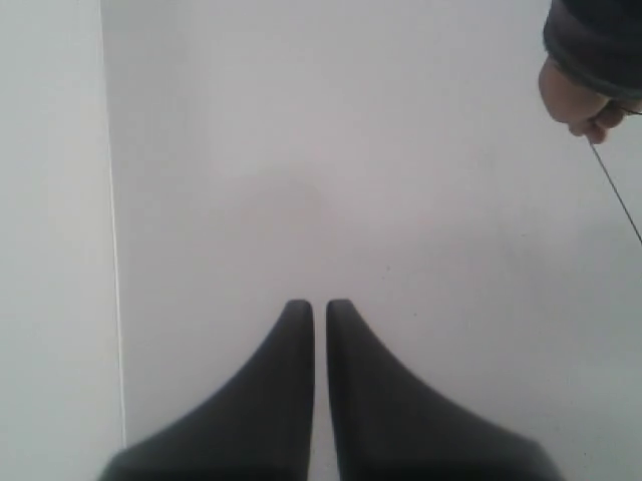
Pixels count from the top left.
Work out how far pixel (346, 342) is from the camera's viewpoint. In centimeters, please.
9.2 cm

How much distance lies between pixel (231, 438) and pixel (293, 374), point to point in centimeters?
2.3 cm

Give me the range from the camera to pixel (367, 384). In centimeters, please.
7.6 cm

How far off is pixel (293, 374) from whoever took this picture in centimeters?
8.0 cm

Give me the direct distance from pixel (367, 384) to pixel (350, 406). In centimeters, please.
0.6 cm

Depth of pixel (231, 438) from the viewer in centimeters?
5.7 cm

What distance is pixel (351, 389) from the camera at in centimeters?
7.5 cm

